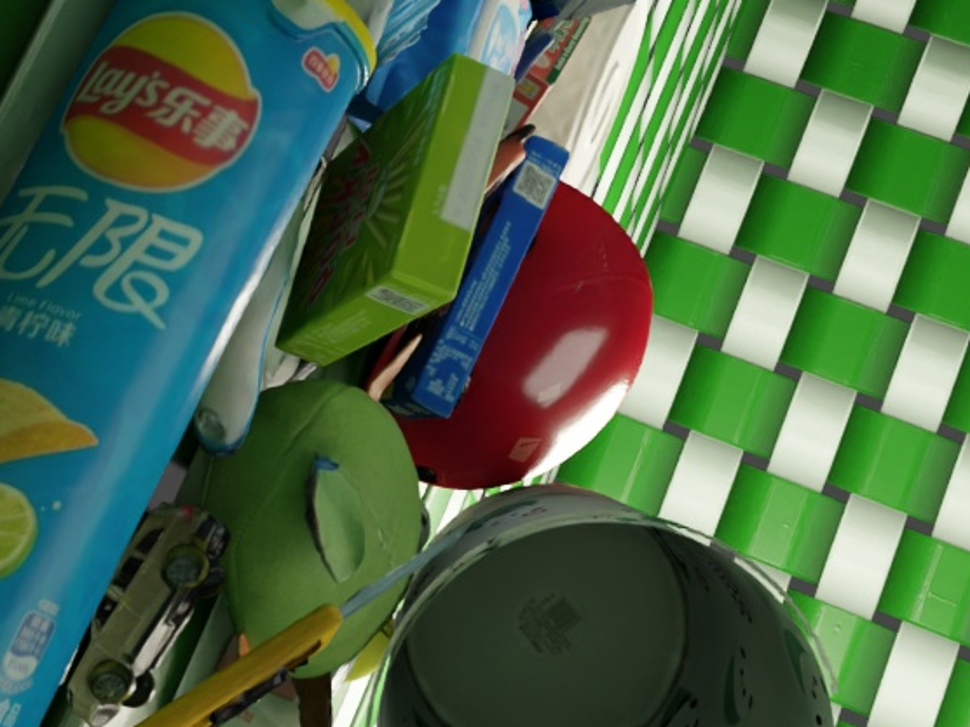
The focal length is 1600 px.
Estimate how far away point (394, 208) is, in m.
0.59
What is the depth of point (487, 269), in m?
0.86
